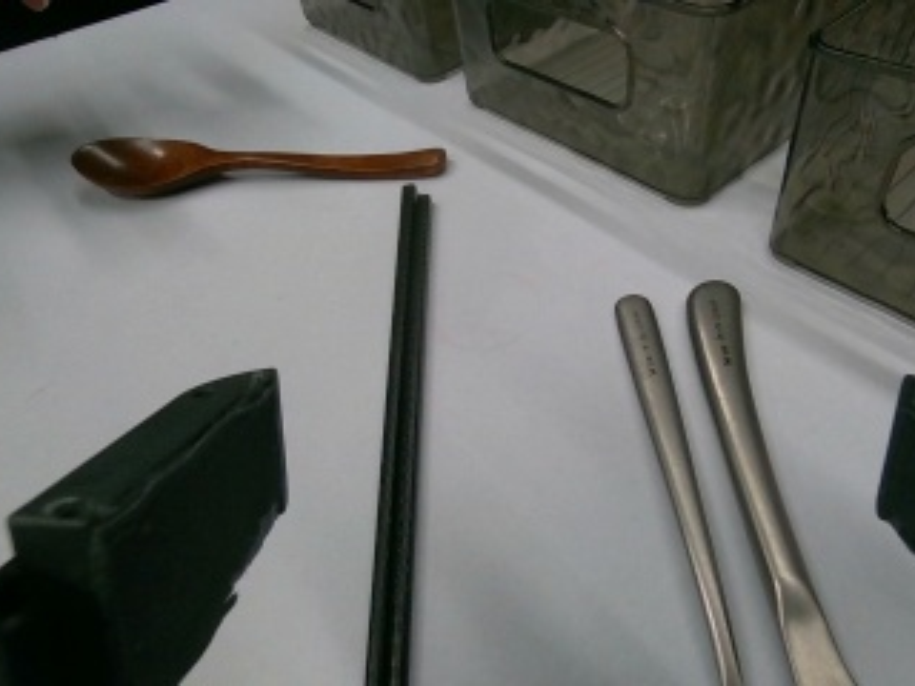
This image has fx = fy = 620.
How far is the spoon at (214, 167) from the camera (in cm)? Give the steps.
Real span: about 17.8 cm
Opposite edges: (75, 167), (444, 167)
Apparent span = 444 - 75 = 369 px
Depth = focal length * real span / apparent span = 620 * 17.8 / 369 = 29.9 cm
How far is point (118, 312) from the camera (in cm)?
24.9
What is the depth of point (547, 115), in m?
0.284
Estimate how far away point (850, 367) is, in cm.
19.0
